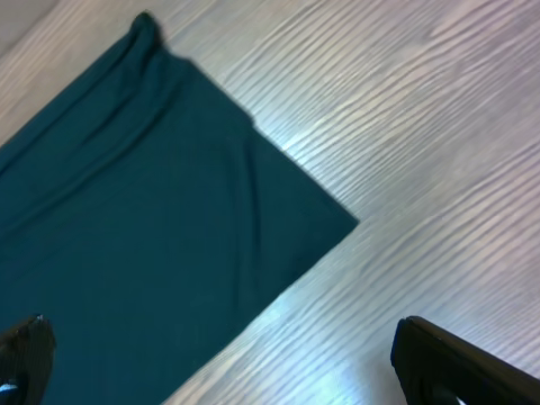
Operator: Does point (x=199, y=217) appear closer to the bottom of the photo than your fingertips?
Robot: No.
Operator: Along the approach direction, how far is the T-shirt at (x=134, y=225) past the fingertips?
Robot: I'd say 0.349 m.
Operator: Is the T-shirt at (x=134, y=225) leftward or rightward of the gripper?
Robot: The answer is left.
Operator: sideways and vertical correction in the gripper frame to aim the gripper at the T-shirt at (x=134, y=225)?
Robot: Shift 0.118 m left and 0.156 m down.
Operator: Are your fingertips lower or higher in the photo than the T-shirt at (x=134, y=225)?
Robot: In the photo, the fingertips appear lower than the T-shirt at (x=134, y=225).
